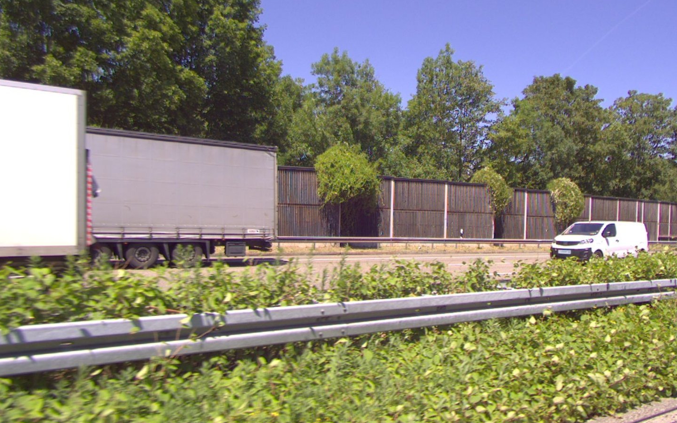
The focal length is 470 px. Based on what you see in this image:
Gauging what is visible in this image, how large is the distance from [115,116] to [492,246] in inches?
1041

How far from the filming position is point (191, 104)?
25.6ft

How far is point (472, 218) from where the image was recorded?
31.4m

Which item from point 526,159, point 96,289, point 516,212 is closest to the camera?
point 96,289

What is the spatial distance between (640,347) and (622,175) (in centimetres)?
4757

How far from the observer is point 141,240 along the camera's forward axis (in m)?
7.43

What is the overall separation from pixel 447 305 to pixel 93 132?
225 inches

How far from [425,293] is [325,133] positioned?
25.9 metres

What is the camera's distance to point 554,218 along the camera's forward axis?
35.5 m

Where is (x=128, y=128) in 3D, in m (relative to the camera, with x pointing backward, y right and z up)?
(-7.33, -3.22, 1.22)

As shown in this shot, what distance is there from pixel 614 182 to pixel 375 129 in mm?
31842

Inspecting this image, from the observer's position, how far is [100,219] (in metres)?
7.16

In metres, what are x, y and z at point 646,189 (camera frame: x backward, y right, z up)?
(-44.61, 30.27, 2.09)

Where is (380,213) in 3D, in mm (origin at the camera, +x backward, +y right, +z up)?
(-28965, 2613, -142)

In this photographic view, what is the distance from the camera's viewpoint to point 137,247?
7398 mm

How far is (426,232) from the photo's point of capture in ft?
99.1

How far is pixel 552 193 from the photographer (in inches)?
1386

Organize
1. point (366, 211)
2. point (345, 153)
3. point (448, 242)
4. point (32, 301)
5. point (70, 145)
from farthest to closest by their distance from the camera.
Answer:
point (448, 242) > point (366, 211) > point (345, 153) > point (70, 145) > point (32, 301)

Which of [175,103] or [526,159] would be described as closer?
[175,103]

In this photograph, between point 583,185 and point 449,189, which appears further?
point 583,185

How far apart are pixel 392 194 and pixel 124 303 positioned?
2639 centimetres

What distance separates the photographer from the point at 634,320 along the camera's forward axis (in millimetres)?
5461

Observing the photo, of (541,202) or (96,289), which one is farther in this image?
(541,202)
